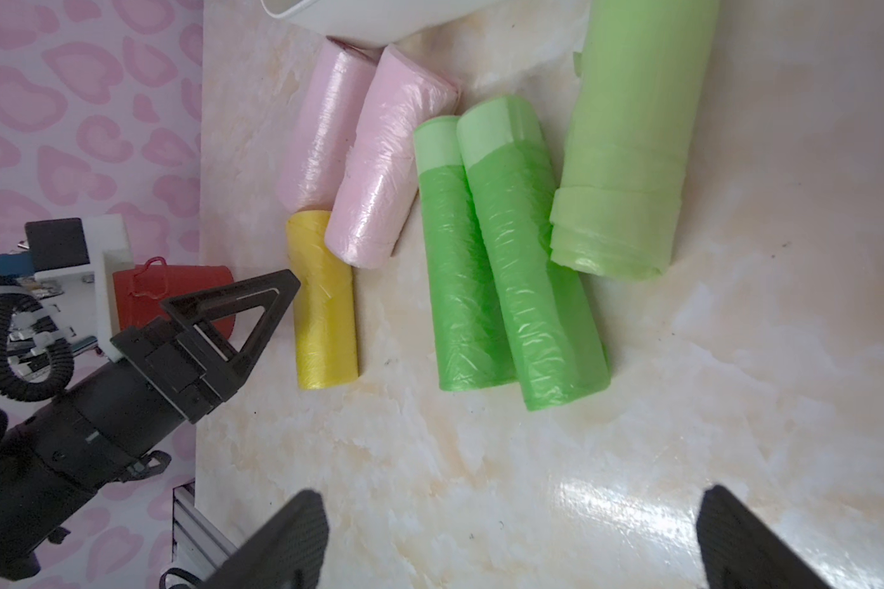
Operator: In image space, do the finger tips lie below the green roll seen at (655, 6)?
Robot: Yes
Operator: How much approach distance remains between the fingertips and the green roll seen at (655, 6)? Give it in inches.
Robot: 5 inches
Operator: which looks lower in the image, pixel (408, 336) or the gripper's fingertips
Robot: The gripper's fingertips
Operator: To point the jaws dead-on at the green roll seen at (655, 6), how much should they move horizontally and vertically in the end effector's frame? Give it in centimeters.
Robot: Right by 6 centimeters and up by 10 centimeters
